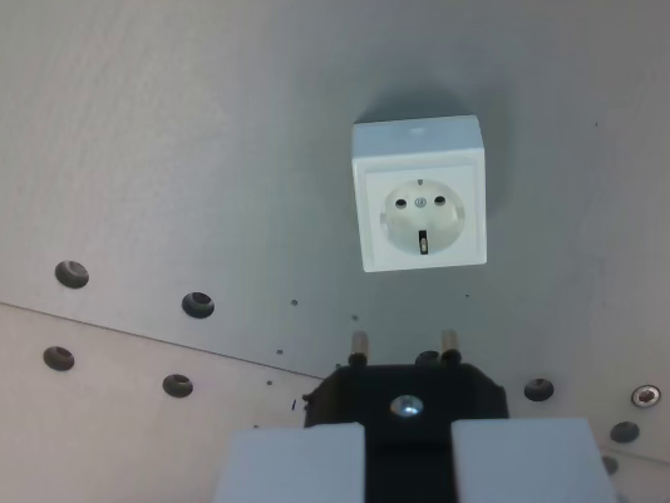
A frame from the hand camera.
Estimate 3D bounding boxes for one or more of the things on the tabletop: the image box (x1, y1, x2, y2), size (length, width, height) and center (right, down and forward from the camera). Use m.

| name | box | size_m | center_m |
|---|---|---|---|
| white power socket | [353, 115, 487, 272] | [0.061, 0.060, 0.049] | [0.041, -0.031, 0.370] |

